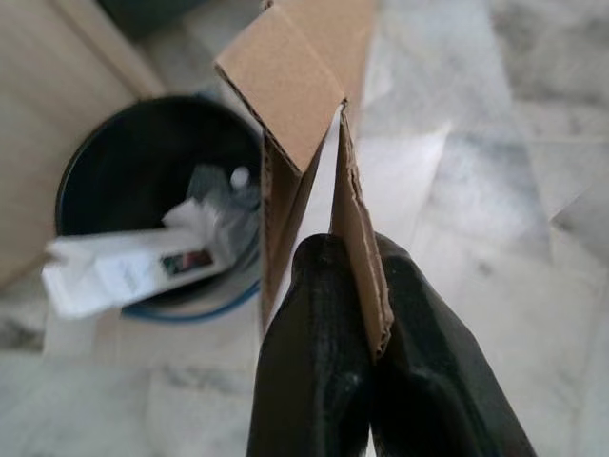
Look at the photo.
How far does the camera sit from the spot at (x=429, y=86)? Roughly is fine. -> Somewhere near 73 centimeters.
Can you tell how far the spot at (x=498, y=248) is from the camera? Roughly is fine. -> Close to 65 centimeters.
Depth of the spot at (x=338, y=264) from the viewer? Roughly is fine. -> Somewhere near 7 centimeters.
How far does the camera sit from the spot at (x=112, y=248)? Roughly is fine. -> Estimated at 49 centimeters.
Depth to the spot at (x=123, y=79), please. Roughly is fine. -> It's 49 centimeters away.
Work out how far the spot at (x=459, y=139) is from the camera's viewpoint. Roughly is fine. -> Maybe 70 centimeters.
